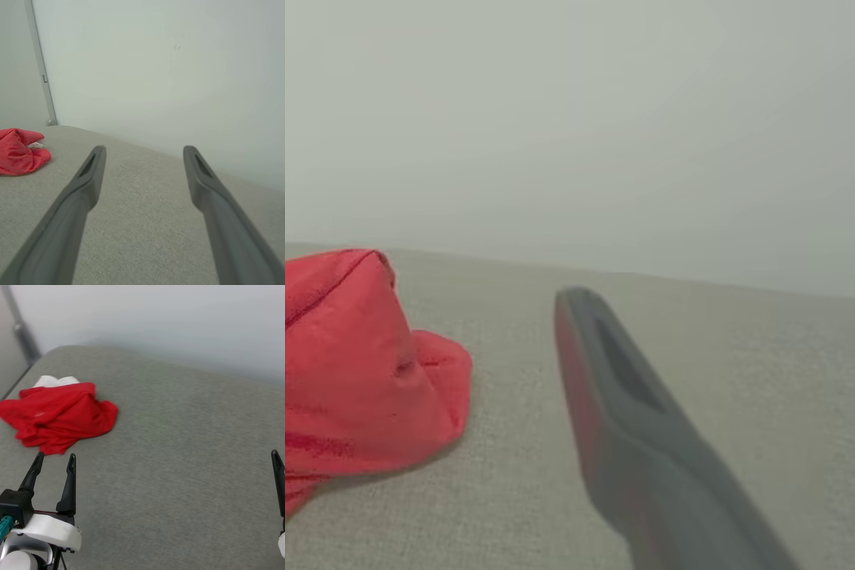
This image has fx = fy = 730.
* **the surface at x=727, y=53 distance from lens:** 65.2 cm
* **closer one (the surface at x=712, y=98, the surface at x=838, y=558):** The surface at x=838, y=558
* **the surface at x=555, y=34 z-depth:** 65.1 cm
